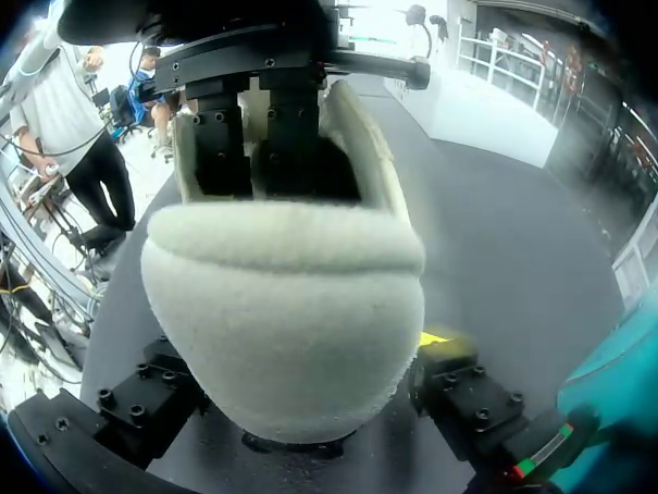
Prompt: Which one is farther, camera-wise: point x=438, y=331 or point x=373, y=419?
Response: Point x=438, y=331 is more distant.

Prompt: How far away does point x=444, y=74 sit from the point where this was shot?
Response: The depth is 221 mm.

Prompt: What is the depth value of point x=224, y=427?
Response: Somewhere near 89 mm.

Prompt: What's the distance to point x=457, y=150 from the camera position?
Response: The camera is 282 mm from point x=457, y=150.

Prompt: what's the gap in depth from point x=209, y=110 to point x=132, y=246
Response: Something like 85 mm.

